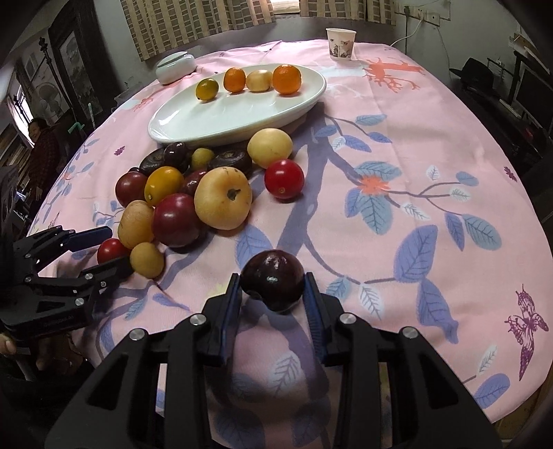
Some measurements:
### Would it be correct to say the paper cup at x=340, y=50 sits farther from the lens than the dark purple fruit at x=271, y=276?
yes

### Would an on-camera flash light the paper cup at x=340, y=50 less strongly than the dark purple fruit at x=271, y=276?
yes

